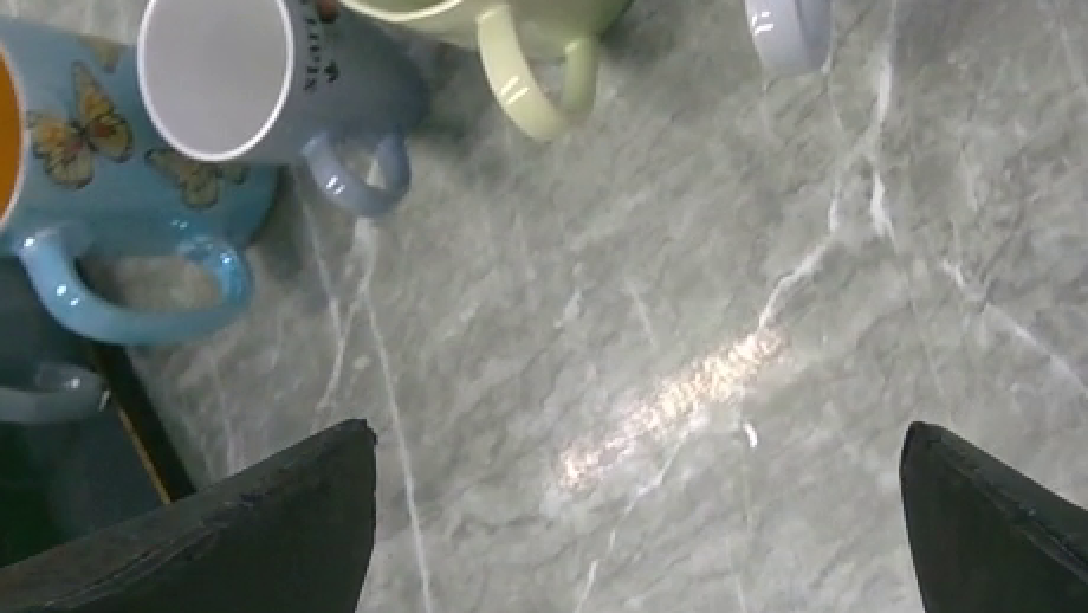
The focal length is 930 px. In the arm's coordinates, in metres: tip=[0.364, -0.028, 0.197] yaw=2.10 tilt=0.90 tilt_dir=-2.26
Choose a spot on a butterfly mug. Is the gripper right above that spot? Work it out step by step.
Butterfly mug: at (29, 147)
Going straight down, the gripper lands at: (876, 360)
Error right in the image ≈ -0.253 m
Error up in the image ≈ 0.072 m
Image right, in the arm's axes = (cos(yaw), sin(yaw)) = (cos(2.10), sin(2.10)) = (-0.505, 0.863)
Image up, in the arm's axes = (-sin(yaw), cos(yaw)) = (-0.863, -0.505)
Move = error right * image right + error up * image up = -0.253 * (-0.505, 0.863) + 0.072 * (-0.863, -0.505) = (0.066, -0.255) m
Goal = tip + move = (0.364, -0.028) + (0.066, -0.255) = (0.430, -0.283) m
Length of the move = sqrt(0.066^2 + (-0.255)^2) = 0.263 m
Lined up (within 0.02 m)? 0.263 >= 0.02, so no
